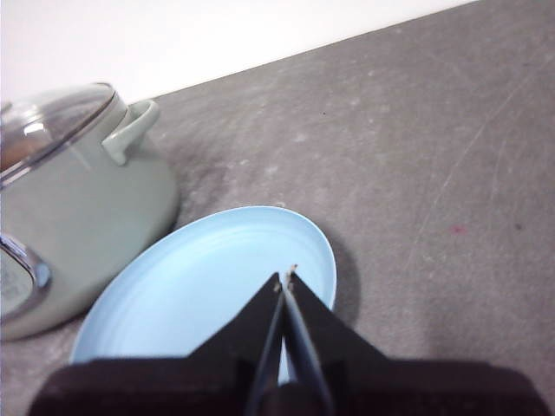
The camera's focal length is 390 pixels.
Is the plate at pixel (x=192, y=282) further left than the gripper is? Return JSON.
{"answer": true}
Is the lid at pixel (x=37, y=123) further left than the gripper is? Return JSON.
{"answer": true}
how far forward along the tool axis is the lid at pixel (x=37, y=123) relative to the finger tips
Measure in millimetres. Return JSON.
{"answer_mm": 310}
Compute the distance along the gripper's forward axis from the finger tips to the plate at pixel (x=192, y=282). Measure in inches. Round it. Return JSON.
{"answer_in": 7}
